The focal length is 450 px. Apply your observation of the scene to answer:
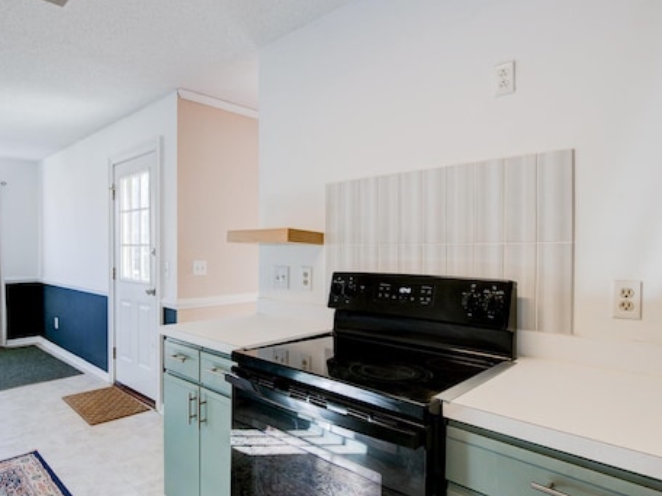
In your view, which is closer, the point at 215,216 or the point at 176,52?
the point at 176,52

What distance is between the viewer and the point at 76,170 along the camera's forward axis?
460 cm

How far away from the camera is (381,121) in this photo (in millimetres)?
2054

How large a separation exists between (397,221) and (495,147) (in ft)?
1.52

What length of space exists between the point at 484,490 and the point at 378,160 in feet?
4.53

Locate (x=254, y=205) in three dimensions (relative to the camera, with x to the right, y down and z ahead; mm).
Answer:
(-639, -349, 3662)

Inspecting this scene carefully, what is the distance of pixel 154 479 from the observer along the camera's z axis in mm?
2303

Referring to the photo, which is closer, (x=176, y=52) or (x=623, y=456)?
(x=623, y=456)

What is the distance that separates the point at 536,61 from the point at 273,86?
4.52 ft

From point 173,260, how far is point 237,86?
4.36 feet

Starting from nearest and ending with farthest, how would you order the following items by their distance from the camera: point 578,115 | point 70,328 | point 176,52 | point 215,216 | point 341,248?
point 578,115, point 341,248, point 176,52, point 215,216, point 70,328

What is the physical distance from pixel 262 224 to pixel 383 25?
1162 mm

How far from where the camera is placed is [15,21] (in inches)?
85.1

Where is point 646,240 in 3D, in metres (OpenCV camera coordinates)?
(0.92, -0.02, 1.44)

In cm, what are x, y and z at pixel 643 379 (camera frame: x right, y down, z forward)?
(89, 38, 138)

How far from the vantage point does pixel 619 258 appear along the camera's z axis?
1.48 meters

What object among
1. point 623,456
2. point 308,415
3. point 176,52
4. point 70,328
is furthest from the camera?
point 70,328

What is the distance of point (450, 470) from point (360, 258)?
3.57ft

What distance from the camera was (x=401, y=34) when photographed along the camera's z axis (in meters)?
2.01

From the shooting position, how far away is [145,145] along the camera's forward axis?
3.48m

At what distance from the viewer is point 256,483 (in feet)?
4.81

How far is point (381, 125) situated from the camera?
80.8 inches

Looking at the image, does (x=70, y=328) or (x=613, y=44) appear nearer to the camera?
(x=613, y=44)
